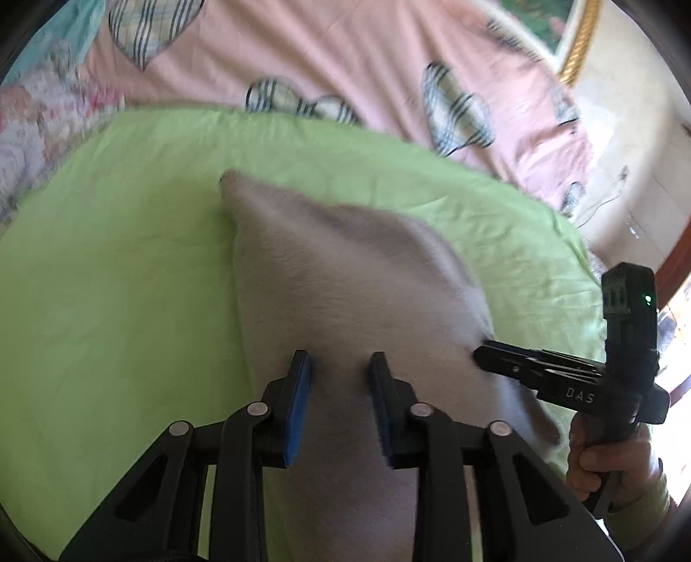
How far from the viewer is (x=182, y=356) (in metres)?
0.149

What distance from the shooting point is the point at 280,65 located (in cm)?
29.6

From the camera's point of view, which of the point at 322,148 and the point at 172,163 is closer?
the point at 172,163

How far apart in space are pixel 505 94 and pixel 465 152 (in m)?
0.185

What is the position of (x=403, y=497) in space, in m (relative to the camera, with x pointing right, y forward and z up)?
(0.031, 0.098, -0.101)

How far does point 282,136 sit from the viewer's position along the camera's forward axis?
0.339 m

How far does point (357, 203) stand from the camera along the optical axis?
1.003 ft

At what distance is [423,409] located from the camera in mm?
76

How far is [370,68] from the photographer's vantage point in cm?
32.3

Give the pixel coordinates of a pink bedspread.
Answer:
(345, 52)

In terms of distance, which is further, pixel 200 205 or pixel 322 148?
pixel 322 148

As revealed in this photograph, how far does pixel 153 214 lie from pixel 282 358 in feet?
0.636

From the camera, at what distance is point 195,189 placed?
233mm

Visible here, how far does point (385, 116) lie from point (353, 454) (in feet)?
1.623

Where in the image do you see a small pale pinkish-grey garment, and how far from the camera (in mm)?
[345,268], 175 mm

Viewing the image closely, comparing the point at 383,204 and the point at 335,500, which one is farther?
the point at 383,204

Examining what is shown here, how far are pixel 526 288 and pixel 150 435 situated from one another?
46.7 cm

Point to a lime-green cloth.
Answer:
(108,259)

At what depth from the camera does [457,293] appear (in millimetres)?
207

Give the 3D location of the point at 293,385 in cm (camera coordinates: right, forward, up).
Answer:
(-1.7, 9.2, -3.5)
